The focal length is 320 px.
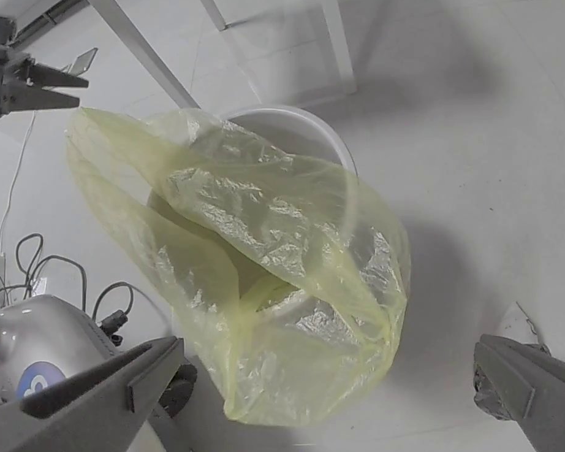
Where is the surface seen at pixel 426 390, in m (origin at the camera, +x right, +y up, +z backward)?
(0.191, -0.233, -0.389)

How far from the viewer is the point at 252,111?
13.09 inches

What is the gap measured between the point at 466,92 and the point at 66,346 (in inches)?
28.61

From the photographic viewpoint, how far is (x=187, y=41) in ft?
2.808

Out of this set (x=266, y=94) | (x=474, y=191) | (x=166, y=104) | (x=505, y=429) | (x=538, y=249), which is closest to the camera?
(x=505, y=429)

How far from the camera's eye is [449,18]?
563 millimetres

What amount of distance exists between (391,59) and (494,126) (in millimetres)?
259

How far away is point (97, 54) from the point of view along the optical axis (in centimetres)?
105.5

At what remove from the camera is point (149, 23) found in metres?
0.999

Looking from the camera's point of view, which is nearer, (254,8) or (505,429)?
(505,429)

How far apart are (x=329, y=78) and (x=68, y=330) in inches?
24.62

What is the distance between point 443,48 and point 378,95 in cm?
19.0

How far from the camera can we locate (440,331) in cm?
40.6

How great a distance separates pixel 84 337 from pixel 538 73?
0.852 m

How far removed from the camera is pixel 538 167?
1.344ft

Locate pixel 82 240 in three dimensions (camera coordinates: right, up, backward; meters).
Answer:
(-0.480, -0.045, -0.709)

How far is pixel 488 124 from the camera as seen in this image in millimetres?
464

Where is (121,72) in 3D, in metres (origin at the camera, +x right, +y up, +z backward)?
(-0.547, 0.487, -0.925)

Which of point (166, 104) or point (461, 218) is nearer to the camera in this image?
point (461, 218)

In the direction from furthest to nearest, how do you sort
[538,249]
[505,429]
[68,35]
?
[68,35]
[538,249]
[505,429]

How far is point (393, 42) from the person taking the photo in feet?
1.941

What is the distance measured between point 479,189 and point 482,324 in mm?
207

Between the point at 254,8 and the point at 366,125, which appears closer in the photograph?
the point at 366,125
